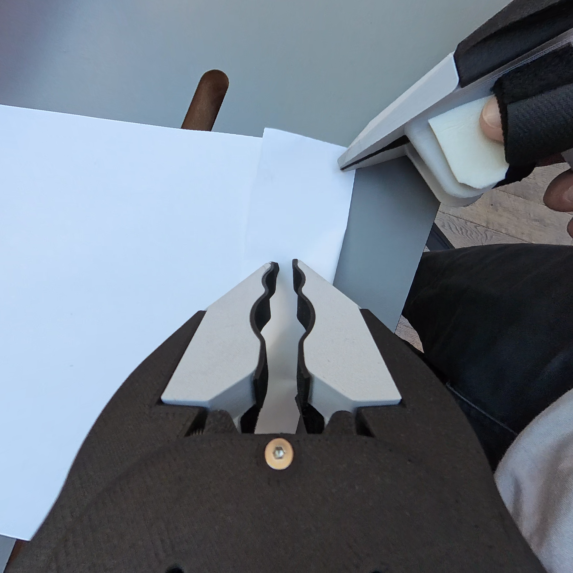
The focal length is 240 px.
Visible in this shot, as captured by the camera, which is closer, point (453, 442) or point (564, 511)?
point (453, 442)

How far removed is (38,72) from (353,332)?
276 mm

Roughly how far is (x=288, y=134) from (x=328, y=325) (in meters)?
0.136

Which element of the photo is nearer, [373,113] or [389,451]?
[389,451]

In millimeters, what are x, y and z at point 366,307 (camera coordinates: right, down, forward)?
(50, 13, 152)

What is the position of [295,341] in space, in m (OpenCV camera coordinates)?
(0.006, 0.035, 0.152)

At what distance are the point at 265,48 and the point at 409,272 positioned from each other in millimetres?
179

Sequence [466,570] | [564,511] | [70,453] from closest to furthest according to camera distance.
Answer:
[466,570]
[564,511]
[70,453]

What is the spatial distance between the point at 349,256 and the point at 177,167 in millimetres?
129

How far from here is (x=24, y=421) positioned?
0.157m

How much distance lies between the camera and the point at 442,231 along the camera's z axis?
99.4 centimetres

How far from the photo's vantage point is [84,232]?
163mm

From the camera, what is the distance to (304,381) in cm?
7.2

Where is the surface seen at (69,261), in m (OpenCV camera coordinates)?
(-0.146, -0.017, 0.162)

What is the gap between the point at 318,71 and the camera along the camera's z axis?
161mm

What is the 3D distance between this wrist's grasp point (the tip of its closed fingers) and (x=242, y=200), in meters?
0.052

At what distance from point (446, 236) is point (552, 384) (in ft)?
3.313

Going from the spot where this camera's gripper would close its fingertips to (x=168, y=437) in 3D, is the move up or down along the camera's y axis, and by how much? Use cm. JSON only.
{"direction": "down", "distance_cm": 5.0}

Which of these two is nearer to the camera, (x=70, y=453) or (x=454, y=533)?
(x=454, y=533)

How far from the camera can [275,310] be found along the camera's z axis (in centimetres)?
15.3

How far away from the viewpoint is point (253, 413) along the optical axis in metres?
0.147

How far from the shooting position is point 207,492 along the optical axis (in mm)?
45

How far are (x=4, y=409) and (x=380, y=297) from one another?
0.840ft

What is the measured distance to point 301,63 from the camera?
0.533 ft

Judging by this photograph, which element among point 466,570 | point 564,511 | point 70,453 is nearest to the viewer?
point 466,570

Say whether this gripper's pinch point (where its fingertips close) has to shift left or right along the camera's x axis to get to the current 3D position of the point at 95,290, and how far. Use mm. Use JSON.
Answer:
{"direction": "left", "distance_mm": 127}

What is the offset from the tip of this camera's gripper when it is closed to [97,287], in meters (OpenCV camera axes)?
(-0.125, 0.015, 0.008)
